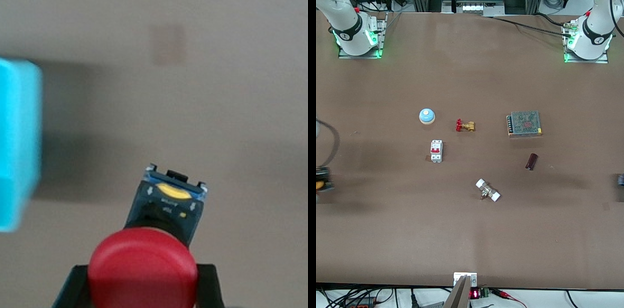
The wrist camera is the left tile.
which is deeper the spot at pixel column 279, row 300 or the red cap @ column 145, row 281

Looks like the spot at pixel column 279, row 300.

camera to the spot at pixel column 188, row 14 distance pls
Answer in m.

It's about 0.310 meters away.

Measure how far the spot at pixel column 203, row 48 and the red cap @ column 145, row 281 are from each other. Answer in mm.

Straight line: 208 millimeters.

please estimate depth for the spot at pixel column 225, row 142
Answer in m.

About 0.339 meters from the camera.

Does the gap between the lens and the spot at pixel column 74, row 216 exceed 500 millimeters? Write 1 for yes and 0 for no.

0

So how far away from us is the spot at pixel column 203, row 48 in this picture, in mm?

Its depth is about 317 millimeters.

